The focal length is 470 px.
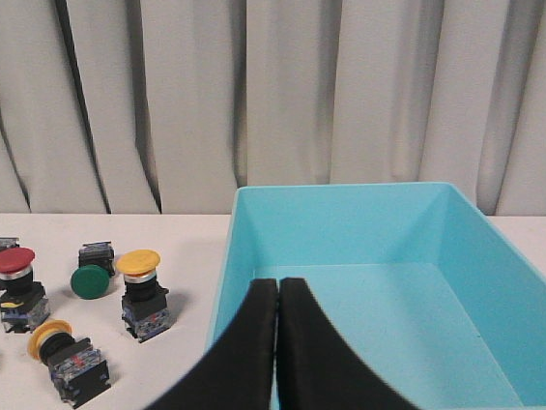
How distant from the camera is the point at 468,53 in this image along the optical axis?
0.567 meters

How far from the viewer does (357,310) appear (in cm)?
48.8

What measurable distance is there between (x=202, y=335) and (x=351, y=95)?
340 mm

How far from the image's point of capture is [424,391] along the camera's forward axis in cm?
39.5

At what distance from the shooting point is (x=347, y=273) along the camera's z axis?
0.549 metres

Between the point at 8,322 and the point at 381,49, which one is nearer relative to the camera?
the point at 8,322

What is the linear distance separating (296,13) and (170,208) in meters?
0.328

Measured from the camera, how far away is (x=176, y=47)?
0.578m

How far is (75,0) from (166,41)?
11.0 cm

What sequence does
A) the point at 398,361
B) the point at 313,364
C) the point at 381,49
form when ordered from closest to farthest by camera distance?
the point at 313,364 → the point at 398,361 → the point at 381,49

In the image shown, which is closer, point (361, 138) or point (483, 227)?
point (483, 227)

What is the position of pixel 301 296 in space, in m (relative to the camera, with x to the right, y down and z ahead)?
(0.006, 0.019, 0.102)

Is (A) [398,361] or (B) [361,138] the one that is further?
(B) [361,138]

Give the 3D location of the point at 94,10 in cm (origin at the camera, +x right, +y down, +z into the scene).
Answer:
(-20.9, -22.8, 56.0)

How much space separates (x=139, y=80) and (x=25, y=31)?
14.0 centimetres

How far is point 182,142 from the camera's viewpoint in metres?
0.645

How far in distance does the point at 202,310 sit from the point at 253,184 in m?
0.236

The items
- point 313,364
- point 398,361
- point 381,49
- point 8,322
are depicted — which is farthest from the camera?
point 381,49

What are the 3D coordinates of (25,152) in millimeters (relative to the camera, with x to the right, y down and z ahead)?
(-350, -75, 681)

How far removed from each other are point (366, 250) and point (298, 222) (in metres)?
0.088

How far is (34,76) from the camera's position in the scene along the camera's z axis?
0.608 metres

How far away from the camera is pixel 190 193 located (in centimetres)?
69.3

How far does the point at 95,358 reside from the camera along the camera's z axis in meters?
0.390
